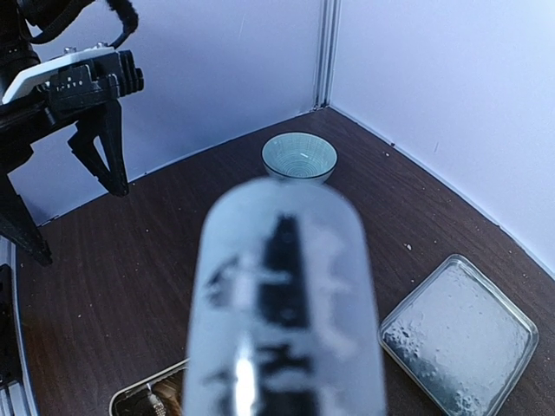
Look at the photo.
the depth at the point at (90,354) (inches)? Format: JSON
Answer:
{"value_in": 10.4}
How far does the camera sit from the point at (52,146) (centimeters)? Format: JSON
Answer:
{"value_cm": 38.3}
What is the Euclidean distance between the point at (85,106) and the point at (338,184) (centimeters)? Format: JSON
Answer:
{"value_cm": 40.0}
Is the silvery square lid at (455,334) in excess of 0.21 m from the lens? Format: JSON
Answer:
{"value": true}
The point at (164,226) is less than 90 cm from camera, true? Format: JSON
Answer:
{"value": true}
